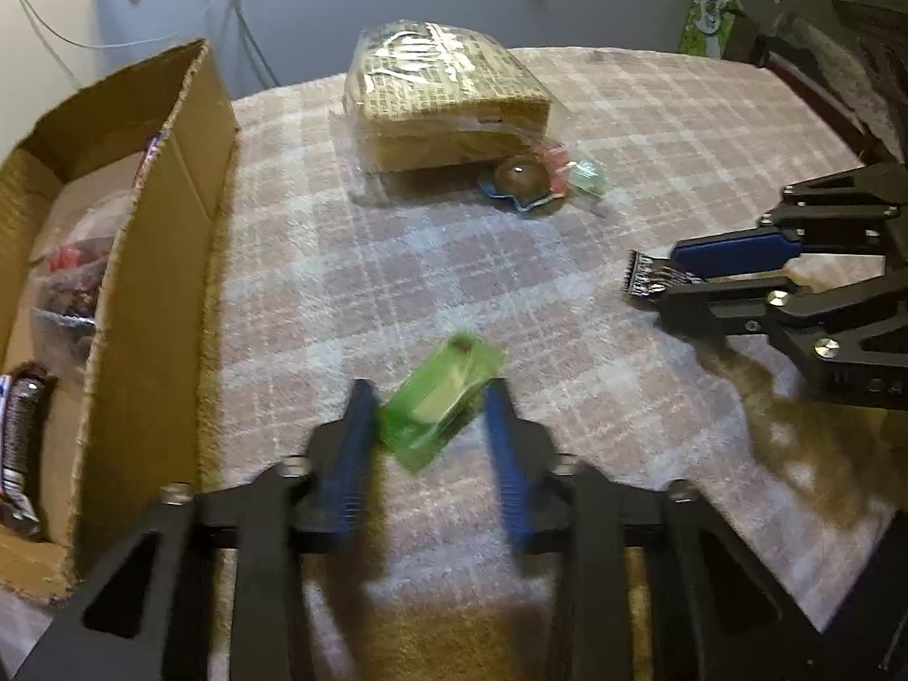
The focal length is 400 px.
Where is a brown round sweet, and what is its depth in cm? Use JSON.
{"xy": [521, 178], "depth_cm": 16.5}
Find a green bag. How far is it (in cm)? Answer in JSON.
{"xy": [709, 12], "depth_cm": 55.7}
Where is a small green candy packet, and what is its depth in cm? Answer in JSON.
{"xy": [437, 409], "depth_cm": 11.9}
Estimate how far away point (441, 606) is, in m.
0.09
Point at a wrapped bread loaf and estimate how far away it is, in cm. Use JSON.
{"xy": [444, 96], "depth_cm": 14.5}
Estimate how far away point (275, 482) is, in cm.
7.1
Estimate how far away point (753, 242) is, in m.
0.12
